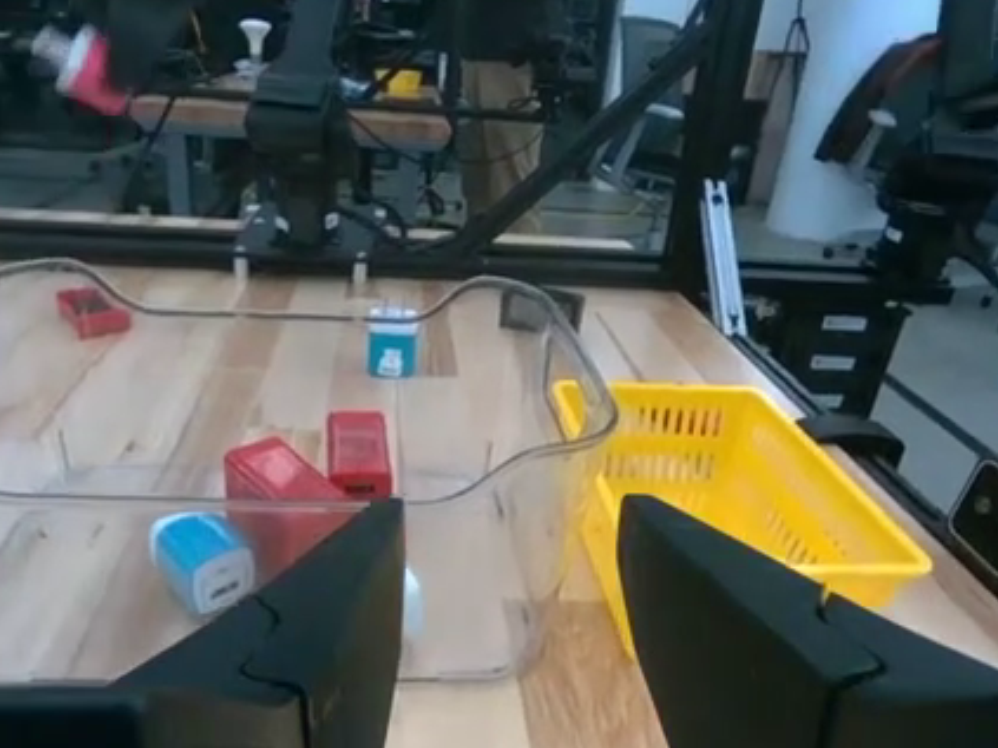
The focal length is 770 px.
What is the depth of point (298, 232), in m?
0.71
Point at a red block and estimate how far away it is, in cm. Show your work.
Pixel: (359, 468)
Opposite edges: (328, 456), (386, 453)
Span in pixels = √((386 - 328)² + (456 - 453)²) = 58 px
True span ≈ 2.6 cm
Depth = focal length · true span / span in pixels = 770 · 2.6 / 58 = 34.5 cm
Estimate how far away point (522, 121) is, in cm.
201.3
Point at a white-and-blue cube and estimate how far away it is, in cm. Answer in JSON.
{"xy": [201, 555], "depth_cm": 24.6}
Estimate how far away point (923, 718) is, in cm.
4.9
